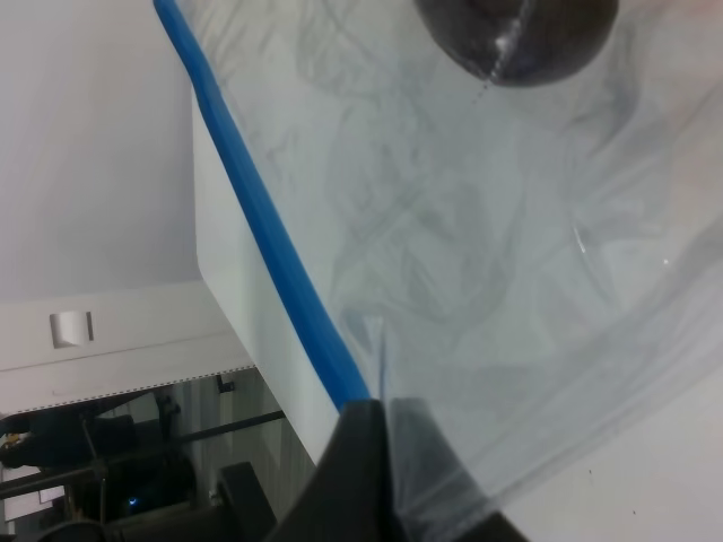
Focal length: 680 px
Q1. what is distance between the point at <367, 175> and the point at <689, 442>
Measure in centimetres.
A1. 22.9cm

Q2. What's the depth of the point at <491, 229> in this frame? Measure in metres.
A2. 0.299m

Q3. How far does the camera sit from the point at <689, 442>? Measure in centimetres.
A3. 21.9cm

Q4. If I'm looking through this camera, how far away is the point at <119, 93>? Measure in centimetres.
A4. 67.4cm

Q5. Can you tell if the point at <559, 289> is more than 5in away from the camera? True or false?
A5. true

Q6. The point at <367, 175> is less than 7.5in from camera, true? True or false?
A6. false

